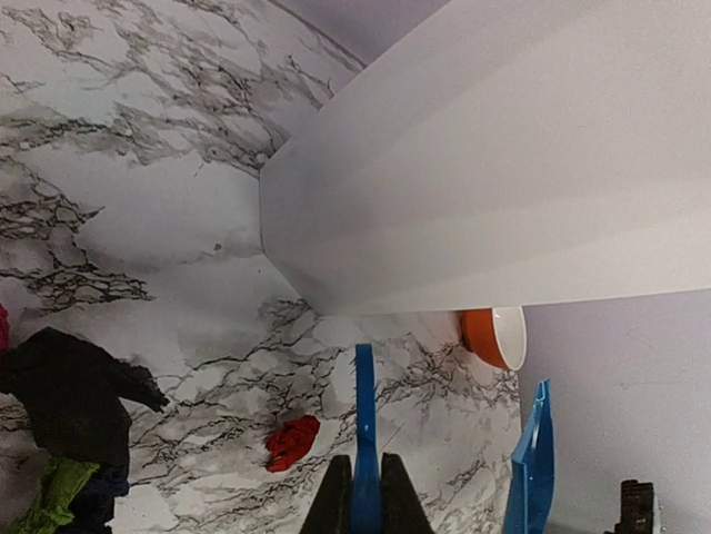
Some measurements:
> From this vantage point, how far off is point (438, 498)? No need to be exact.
34 centimeters
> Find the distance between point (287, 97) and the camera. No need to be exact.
30 centimeters
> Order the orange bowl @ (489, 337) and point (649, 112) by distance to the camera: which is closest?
point (649, 112)
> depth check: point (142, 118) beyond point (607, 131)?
yes
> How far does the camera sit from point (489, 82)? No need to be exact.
13 centimeters
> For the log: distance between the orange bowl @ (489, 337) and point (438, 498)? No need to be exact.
18 centimeters
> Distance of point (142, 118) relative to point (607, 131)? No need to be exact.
25 centimeters
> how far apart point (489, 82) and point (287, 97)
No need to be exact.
23 centimeters
